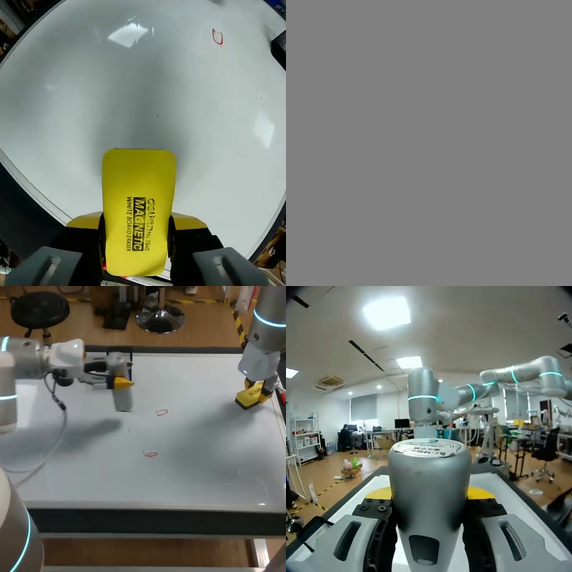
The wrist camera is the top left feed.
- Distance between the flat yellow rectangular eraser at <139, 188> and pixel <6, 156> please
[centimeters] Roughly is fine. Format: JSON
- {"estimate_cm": 21}
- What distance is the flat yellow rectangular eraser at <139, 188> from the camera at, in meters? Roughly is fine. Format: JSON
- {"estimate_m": 0.09}
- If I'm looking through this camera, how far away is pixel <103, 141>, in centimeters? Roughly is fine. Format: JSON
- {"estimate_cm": 16}
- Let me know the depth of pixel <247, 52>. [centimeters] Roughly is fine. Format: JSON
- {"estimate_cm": 18}
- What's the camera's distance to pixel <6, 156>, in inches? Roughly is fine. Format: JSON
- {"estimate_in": 6}
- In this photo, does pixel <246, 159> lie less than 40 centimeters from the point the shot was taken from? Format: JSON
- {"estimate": true}
